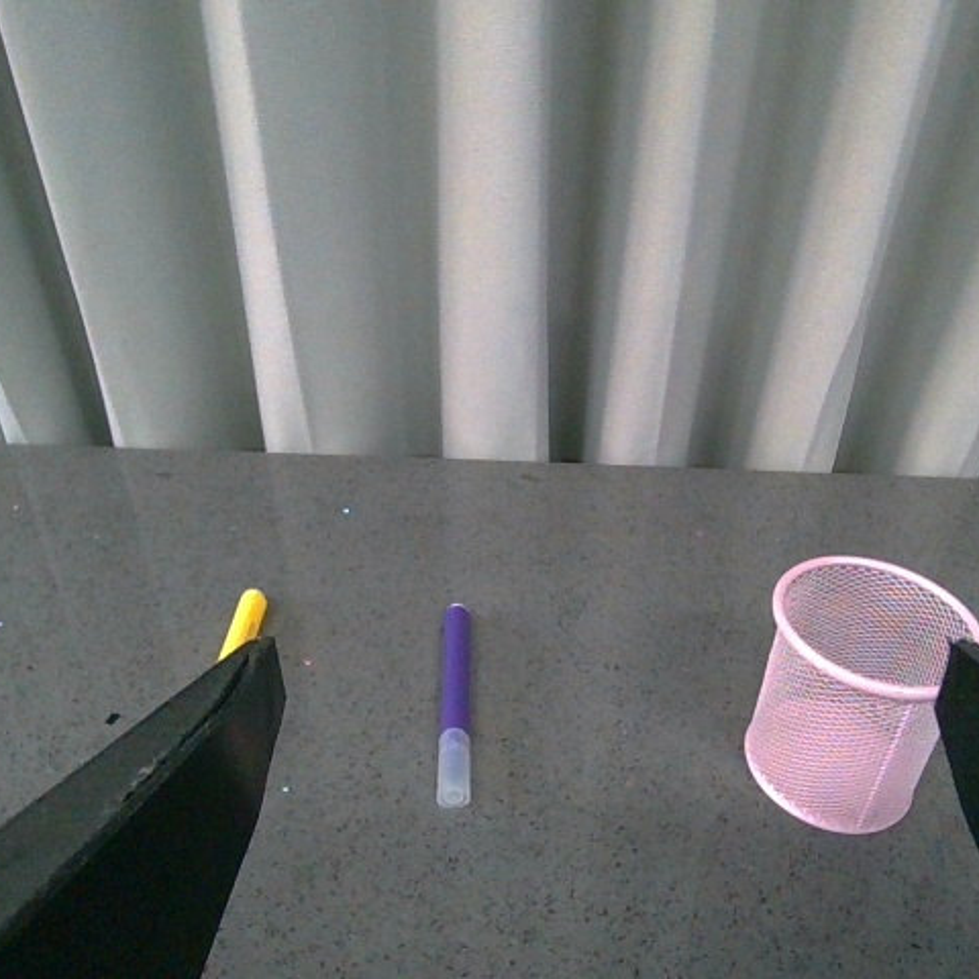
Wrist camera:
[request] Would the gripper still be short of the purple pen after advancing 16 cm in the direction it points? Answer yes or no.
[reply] Yes
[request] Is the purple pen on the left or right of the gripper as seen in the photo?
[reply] Confirmed: left.
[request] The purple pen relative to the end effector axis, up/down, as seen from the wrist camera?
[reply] About 23.1 cm down.
